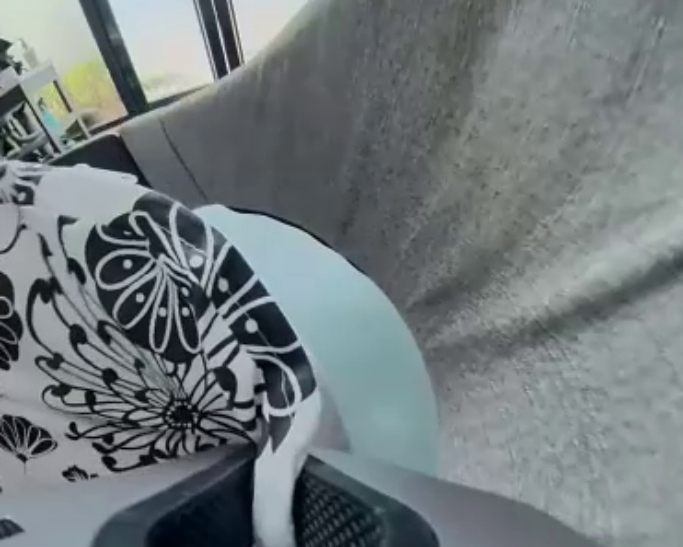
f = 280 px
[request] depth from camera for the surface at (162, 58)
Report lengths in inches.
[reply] I'd estimate 60.4 in.
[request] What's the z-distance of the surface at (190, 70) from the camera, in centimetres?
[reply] Approximately 169.6 cm.
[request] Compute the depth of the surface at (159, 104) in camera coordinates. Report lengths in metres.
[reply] The depth is 1.744 m.
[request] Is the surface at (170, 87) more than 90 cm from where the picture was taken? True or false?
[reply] True.
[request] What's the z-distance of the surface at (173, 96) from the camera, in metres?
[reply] Close to 1.767 m.
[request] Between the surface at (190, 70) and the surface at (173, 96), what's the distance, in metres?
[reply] approx 0.241 m
